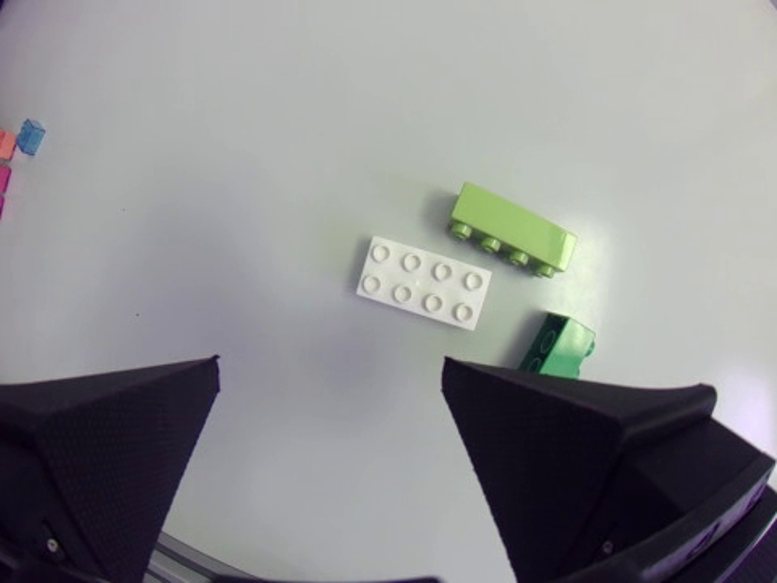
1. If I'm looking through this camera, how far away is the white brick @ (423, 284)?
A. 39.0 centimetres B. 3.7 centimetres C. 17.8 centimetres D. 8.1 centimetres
C.
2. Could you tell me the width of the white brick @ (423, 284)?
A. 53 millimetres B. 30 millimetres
B.
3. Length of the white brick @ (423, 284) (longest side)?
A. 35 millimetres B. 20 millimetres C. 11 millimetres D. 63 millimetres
D.
